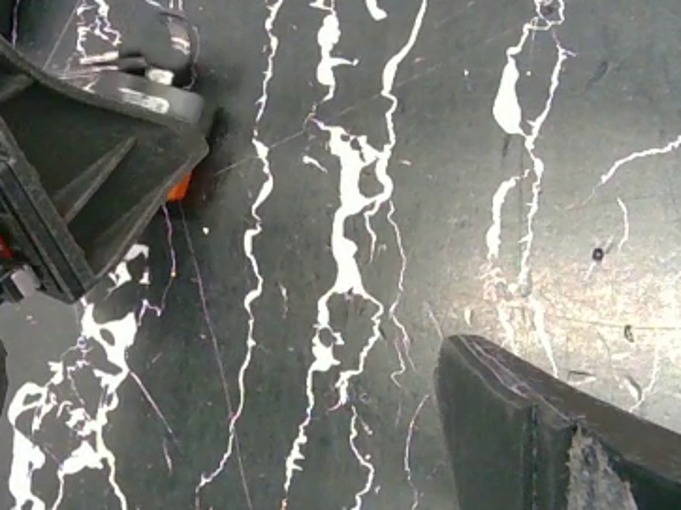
Tell me the distance from the viewpoint to pixel [108, 424]. [cm] Answer: The depth of pixel [108, 424] is 28.6 centimeters.
Pixel [584, 140] nearer to the lens than pixel [68, 405]? Write 1 for yes and 0 for no. Answer: 1
What's farther from the viewpoint: pixel [435, 153] or pixel [0, 68]? Answer: As for pixel [435, 153] and pixel [0, 68], the farther away is pixel [435, 153].
Is the camera more than 5 centimeters away from pixel [548, 469]? Write 1 for yes and 0 for no. Answer: 1
depth of pixel [337, 166]
[cm] Answer: Pixel [337, 166] has a depth from the camera of 27.6 centimeters.
